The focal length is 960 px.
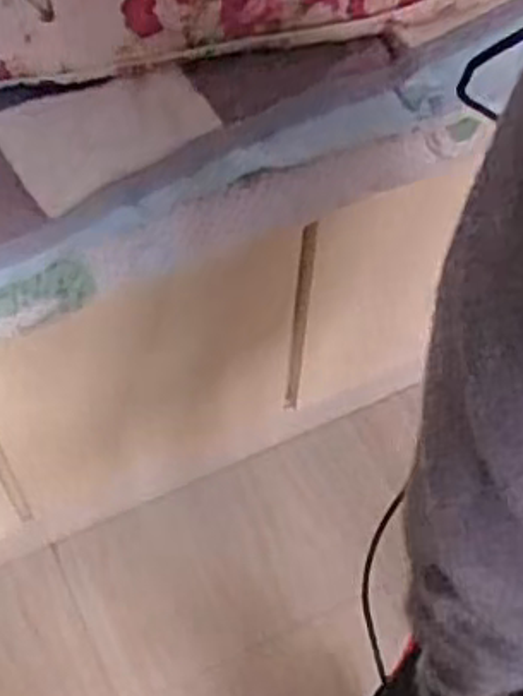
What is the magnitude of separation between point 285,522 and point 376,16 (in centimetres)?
79.7

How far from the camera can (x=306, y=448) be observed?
59.15 inches

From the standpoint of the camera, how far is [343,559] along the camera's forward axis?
1.401 metres

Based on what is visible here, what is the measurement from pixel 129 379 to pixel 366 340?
0.414 metres

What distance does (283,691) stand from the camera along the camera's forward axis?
1.310 meters

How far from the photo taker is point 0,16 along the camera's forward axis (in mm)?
821

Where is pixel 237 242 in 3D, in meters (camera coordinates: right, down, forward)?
(-0.023, -0.096, 0.905)

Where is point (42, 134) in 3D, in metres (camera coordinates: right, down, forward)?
(-0.185, -0.178, 0.825)

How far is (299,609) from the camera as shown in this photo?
1.365m

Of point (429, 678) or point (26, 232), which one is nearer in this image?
point (429, 678)

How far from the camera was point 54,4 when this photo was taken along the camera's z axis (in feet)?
2.690

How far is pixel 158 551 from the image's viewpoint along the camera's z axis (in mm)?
1426

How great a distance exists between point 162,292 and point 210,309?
104mm

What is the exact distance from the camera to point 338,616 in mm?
1353

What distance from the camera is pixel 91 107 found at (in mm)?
843

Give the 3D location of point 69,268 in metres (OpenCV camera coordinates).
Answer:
(-0.165, -0.067, 0.828)

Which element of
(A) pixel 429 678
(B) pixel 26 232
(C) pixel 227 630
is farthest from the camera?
(C) pixel 227 630

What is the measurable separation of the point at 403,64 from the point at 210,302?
29.6 cm

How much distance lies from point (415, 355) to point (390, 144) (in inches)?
23.69

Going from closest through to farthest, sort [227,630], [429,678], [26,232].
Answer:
1. [429,678]
2. [26,232]
3. [227,630]

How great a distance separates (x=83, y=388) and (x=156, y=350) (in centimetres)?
9.4
